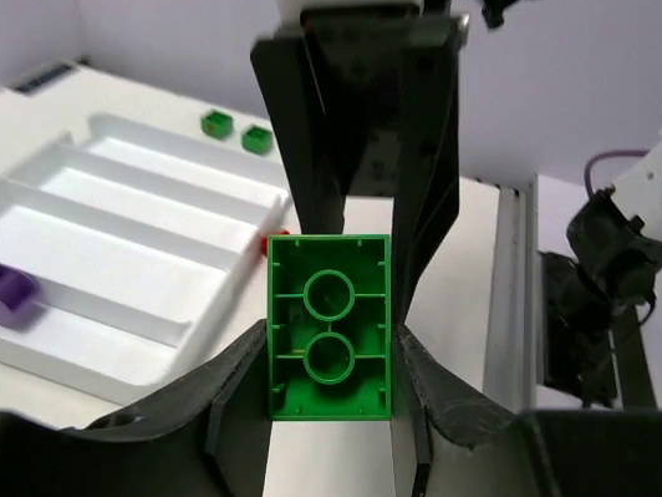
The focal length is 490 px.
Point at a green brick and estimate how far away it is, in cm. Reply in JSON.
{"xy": [327, 279], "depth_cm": 13.2}
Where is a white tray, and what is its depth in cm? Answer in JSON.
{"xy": [137, 227], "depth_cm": 49.1}
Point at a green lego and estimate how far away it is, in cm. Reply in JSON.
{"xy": [258, 137], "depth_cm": 65.3}
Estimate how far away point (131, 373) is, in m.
0.40
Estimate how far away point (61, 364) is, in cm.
36.5
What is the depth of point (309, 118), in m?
0.21
